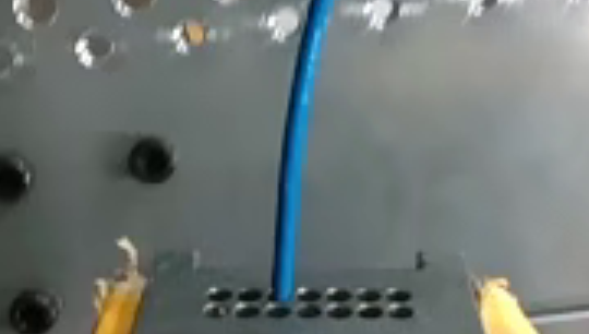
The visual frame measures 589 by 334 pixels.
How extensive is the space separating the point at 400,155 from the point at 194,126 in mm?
44

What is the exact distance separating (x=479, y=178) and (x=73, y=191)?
0.282 ft

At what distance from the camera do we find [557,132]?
208 millimetres

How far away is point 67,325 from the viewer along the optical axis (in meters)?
0.21

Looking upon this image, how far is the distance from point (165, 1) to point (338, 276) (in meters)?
0.10

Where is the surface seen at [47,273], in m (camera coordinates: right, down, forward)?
(-0.053, 0.023, 0.211)

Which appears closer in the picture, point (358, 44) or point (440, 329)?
point (440, 329)

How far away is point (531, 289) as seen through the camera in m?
0.21

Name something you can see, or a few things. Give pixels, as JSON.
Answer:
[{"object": "blue cable", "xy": [302, 93]}]

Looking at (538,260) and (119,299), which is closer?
(119,299)

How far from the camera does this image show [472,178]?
8.23 inches

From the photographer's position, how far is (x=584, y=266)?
213mm

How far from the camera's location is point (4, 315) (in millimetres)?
213

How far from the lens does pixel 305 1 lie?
0.661ft

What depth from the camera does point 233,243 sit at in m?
0.21

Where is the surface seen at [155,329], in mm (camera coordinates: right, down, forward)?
(-16, 19, 112)
